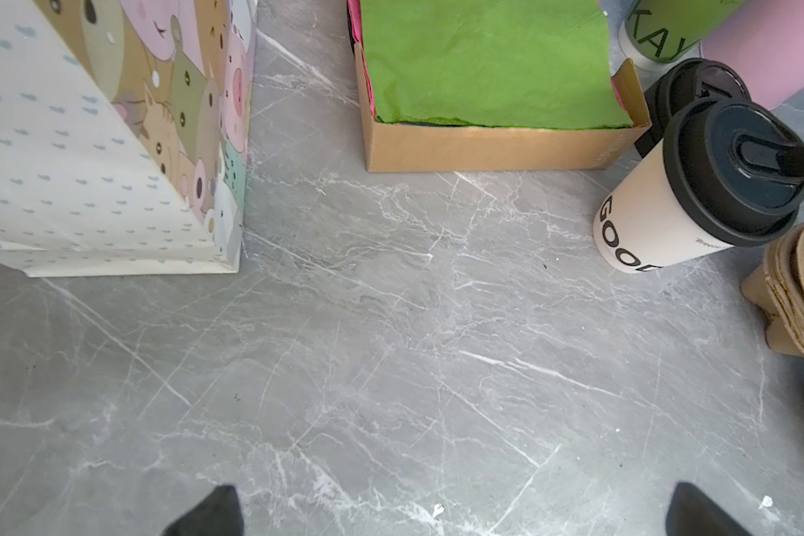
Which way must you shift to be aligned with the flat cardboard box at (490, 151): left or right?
right
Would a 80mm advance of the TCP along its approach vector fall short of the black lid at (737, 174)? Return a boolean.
true
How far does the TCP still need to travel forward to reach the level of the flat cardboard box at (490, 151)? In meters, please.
0.25m
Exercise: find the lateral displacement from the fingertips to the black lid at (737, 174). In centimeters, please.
right: 15cm
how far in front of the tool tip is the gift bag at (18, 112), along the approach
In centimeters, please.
7cm
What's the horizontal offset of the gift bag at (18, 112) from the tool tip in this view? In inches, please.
left: 5in
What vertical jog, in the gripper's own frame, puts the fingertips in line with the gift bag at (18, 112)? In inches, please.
up: 3in
